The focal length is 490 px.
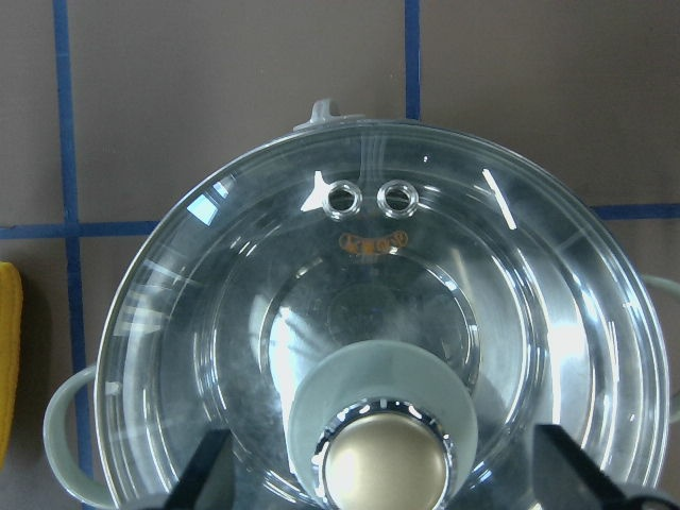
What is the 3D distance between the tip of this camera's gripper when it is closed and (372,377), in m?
0.019

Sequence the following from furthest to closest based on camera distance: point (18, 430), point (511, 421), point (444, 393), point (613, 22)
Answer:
point (18, 430), point (613, 22), point (511, 421), point (444, 393)

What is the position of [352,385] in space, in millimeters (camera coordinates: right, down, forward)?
(2, 45, 167)

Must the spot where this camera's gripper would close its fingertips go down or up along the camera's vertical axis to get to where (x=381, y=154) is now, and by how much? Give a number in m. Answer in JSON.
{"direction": "up", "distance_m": 0.102}

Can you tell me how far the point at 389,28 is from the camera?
0.328 metres

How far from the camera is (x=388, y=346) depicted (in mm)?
177

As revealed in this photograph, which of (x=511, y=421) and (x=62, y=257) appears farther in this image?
(x=62, y=257)

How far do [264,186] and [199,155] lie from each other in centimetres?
14.1

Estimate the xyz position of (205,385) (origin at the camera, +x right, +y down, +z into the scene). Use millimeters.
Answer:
(-74, 70, 258)

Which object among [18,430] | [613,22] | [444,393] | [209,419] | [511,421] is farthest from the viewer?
[18,430]

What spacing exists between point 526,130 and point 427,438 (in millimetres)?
247

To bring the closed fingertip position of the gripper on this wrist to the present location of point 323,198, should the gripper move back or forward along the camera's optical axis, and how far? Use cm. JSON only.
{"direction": "forward", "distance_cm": 7.1}

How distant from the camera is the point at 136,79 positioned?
33.5cm

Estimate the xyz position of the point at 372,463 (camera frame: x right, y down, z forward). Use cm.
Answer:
(0.8, 6.5, 14.9)

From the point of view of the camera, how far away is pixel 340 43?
0.329 m

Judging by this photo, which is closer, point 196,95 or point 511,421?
point 511,421

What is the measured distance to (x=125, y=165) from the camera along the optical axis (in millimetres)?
339

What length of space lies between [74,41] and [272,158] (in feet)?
0.737

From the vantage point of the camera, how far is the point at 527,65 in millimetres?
327

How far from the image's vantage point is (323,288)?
28.5 cm

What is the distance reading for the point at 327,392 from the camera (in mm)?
170

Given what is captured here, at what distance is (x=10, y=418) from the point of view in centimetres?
33.5

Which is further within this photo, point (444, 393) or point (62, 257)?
point (62, 257)

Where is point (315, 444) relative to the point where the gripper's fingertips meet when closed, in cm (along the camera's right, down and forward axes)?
(-2.1, 0.4, 0.2)

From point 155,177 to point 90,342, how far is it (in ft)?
0.416

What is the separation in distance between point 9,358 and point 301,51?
283 mm

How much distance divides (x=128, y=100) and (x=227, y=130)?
0.235ft
